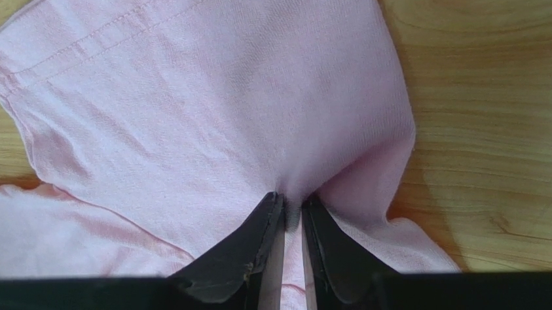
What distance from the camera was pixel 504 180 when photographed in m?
0.111

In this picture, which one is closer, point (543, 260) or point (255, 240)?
point (255, 240)

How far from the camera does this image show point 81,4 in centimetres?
14.0

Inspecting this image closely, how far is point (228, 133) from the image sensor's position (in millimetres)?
142

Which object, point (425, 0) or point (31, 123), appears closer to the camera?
point (425, 0)

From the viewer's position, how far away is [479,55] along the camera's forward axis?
3.75 inches

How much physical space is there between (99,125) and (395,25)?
0.406 ft

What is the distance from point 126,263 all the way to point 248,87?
159 mm

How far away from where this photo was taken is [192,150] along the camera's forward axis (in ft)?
0.511

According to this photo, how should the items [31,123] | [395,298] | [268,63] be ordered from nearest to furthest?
[395,298]
[268,63]
[31,123]

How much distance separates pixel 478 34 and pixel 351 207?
0.213ft

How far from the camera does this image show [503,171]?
110mm

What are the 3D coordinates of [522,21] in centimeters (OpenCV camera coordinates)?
(5.3, -2.8, 8.7)

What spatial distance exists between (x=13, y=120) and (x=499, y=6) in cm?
20.5

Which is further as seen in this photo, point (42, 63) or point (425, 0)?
point (42, 63)

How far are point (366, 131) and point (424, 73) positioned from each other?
2.3cm

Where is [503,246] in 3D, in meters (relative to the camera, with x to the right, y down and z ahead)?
(0.069, 0.028, 0.125)

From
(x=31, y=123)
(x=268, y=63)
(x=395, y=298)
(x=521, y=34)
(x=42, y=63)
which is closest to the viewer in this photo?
(x=395, y=298)

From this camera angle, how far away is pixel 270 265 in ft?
0.367

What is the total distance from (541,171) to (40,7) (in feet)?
0.546

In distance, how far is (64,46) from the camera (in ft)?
0.509

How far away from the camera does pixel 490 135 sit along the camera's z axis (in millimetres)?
106

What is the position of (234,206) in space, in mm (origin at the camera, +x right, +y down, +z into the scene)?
(-16, 21, 168)
